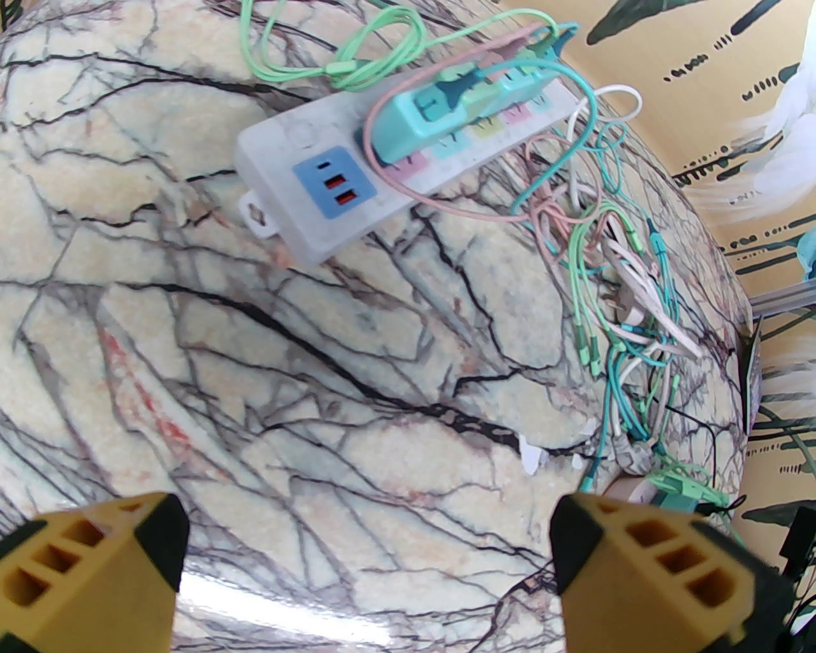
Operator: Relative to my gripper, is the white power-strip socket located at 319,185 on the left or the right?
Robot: left
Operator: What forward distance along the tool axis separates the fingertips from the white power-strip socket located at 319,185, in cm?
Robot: 14.8 cm
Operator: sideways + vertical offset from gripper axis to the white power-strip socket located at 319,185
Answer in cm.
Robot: left by 1.5 cm / up by 4.7 cm
